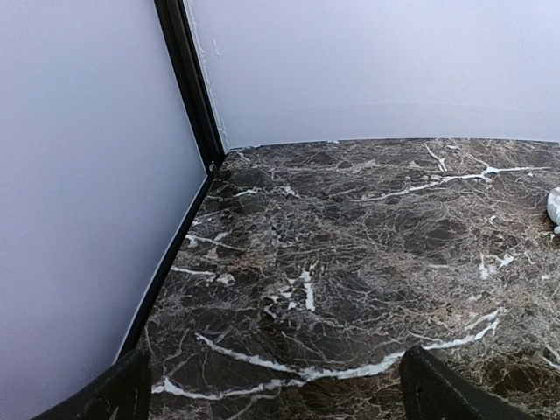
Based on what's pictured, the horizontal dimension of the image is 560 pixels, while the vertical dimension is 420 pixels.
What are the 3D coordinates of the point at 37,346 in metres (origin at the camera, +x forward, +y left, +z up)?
(0.160, 0.175, -0.100)

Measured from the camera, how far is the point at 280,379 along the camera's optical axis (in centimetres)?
7.6

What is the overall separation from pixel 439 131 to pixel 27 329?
0.536 meters

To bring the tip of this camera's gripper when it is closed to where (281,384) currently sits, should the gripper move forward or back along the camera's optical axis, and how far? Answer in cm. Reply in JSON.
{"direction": "back", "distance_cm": 1.9}

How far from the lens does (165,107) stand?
363mm

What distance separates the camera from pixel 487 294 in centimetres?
18.6

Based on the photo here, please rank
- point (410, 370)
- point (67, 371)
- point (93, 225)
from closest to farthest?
1. point (410, 370)
2. point (67, 371)
3. point (93, 225)

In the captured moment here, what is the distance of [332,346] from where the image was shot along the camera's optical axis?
0.188 meters

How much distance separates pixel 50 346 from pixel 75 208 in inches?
4.57

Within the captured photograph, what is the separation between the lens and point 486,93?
1.123 ft

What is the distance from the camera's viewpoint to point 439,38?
12.37 inches

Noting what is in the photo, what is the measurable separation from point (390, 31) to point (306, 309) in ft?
1.158

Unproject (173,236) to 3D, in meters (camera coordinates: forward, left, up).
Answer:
(0.375, 0.128, -0.033)

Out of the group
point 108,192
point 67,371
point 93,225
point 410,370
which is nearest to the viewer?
point 410,370

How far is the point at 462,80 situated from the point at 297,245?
0.338 metres

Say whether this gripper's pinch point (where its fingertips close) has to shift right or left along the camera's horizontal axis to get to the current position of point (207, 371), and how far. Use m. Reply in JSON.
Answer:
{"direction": "left", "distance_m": 0.048}

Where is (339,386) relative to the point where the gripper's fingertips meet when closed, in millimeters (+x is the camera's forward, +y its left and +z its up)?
(72, -40, -56)

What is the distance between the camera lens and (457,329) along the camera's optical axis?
0.568ft

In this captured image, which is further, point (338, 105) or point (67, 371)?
point (338, 105)

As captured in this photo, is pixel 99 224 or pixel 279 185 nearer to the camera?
pixel 99 224

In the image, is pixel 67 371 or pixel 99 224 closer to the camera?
pixel 67 371

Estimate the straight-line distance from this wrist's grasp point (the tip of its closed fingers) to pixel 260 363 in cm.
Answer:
10.7

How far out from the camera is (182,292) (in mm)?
248

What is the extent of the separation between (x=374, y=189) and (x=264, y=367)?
0.214 metres

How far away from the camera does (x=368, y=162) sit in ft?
1.158

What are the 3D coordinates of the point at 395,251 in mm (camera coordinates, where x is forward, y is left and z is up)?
(241, -105, -34)

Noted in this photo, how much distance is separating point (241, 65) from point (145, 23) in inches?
5.80
